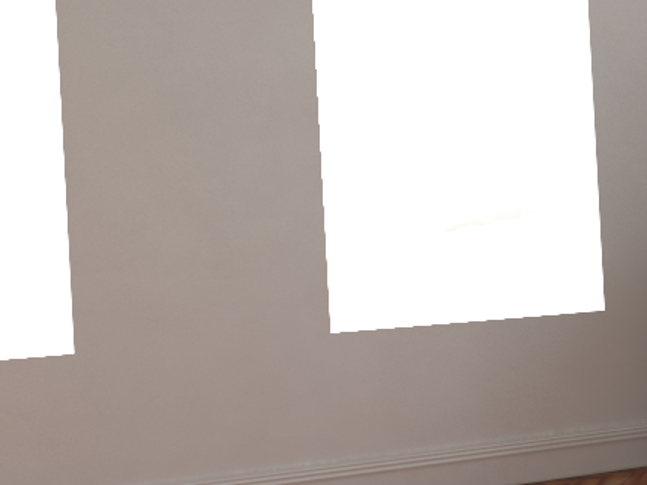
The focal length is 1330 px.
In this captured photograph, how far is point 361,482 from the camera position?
6.63 m

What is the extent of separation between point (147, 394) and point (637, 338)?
2.79 meters

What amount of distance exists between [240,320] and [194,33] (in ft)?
4.56

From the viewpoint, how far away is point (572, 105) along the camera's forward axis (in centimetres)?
744

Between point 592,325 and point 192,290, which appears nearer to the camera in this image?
point 192,290

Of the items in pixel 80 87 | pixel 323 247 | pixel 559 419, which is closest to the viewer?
pixel 80 87

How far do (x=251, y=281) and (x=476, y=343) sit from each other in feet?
4.22

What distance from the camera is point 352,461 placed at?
6.62 m

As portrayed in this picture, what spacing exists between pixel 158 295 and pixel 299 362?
787mm

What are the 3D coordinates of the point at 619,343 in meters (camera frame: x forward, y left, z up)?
(7.28, -1.63, -0.55)

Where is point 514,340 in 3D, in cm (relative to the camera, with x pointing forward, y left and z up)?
(701, -101, -52)

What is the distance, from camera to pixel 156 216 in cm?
627

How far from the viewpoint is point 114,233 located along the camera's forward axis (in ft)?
20.3

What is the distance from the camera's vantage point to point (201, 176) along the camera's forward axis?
637cm

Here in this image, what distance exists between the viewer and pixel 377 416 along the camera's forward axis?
669cm

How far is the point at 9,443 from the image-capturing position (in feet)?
19.6

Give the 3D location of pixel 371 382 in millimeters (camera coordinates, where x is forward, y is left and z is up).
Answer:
(6686, -243, -703)

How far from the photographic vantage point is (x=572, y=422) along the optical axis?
715 cm

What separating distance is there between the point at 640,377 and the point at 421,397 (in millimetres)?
1366

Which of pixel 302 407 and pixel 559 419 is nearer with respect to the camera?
pixel 302 407

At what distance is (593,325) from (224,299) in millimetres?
2121

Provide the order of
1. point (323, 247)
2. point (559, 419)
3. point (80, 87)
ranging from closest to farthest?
point (80, 87), point (323, 247), point (559, 419)

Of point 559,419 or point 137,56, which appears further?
point 559,419
